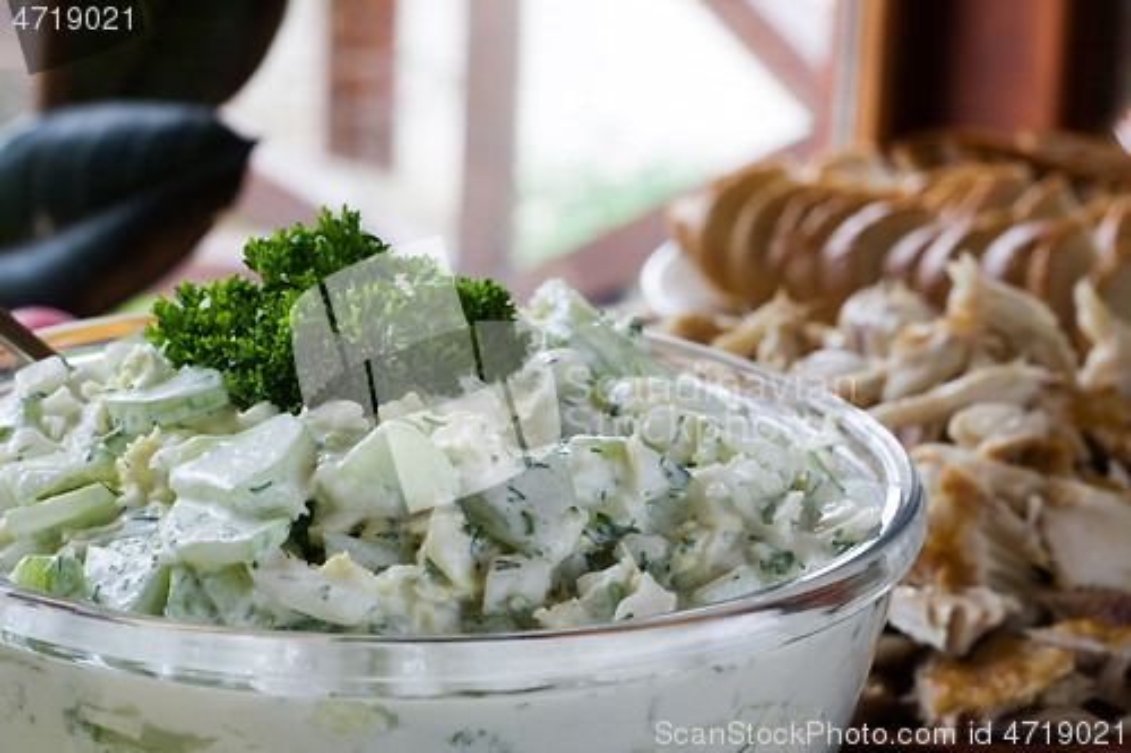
From this vantage point, how far off is the diced cucumber at (254, 471)? Answer in a sentence. The distance between the camera and the diced cucumber at (254, 471) comes out to 32.5 centimetres.
distance from camera to the green herb at (367, 308)? Answer in a sentence. From where the picture was taken, the green herb at (367, 308) is about 36.3 centimetres away.
Real size comparison: the diced cucumber at (254, 471) versus the green herb at (367, 308). Which is bigger? Answer in a sentence. Comparing the diced cucumber at (254, 471) with the green herb at (367, 308) by longest dimension, the larger is the green herb.
What distance separates the green herb at (367, 308) from the diced cucumber at (254, 471)? Answer in a sentence. As the crow flies, the green herb at (367, 308) to the diced cucumber at (254, 471) is 5.2 centimetres.
